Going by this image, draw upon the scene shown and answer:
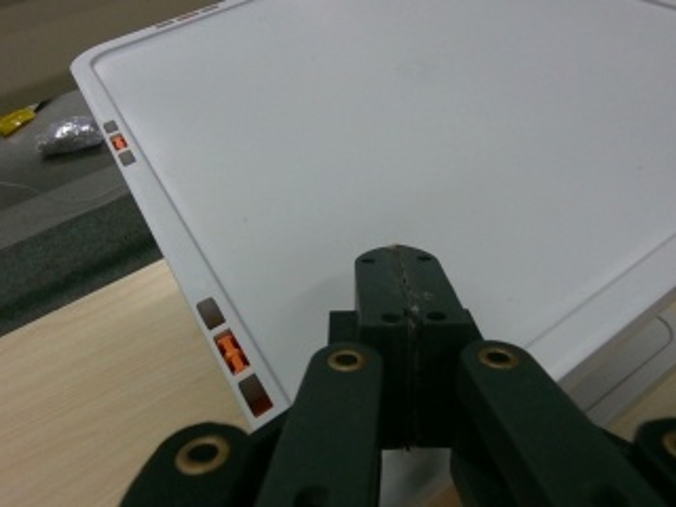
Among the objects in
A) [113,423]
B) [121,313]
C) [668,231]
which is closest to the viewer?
[668,231]

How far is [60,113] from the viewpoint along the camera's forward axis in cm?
190.7

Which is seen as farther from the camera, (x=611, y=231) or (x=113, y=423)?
(x=113, y=423)

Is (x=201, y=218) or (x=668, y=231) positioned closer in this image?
(x=668, y=231)

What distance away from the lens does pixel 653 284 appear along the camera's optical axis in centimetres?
10.4

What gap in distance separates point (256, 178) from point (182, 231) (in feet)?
0.104

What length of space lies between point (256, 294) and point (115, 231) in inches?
54.81

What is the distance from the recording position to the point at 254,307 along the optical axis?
12.5 centimetres

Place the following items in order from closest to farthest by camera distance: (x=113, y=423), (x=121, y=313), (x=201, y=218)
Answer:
(x=201, y=218), (x=113, y=423), (x=121, y=313)

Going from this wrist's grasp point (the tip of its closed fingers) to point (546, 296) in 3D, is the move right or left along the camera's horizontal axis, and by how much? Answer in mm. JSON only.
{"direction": "right", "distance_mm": 38}

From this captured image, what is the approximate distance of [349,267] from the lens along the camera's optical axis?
4.57 inches

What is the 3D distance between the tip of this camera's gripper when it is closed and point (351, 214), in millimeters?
37

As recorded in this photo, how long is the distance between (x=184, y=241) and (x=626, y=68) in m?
0.176

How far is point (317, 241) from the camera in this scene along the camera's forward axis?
13.7 cm

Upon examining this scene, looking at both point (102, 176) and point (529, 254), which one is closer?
point (529, 254)

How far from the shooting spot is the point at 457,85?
7.19 inches

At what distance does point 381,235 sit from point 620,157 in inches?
3.26

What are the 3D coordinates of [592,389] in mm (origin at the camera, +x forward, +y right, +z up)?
(240, 137, -74)

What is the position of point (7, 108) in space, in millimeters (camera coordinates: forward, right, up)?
(1239, -873, 383)

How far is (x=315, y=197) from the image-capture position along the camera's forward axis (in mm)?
151

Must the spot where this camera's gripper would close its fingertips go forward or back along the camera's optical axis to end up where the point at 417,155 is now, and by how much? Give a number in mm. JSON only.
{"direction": "forward", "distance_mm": 45}

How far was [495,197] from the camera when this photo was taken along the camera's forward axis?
0.455 feet

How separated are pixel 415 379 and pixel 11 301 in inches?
56.86

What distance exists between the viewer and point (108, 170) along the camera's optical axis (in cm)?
158.5

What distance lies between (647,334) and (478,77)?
185 mm

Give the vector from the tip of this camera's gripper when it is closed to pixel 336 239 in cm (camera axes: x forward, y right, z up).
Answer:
(2.2, -1.4, 1.2)

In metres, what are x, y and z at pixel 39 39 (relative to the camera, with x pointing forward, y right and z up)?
(1.179, -0.753, 0.542)
